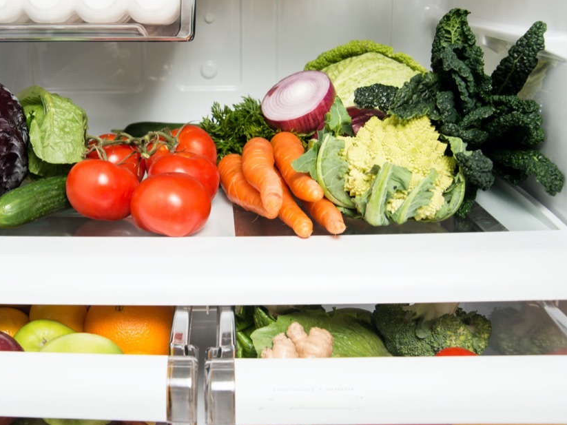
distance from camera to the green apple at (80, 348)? 30.2 in.
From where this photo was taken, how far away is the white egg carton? 33.8 in.
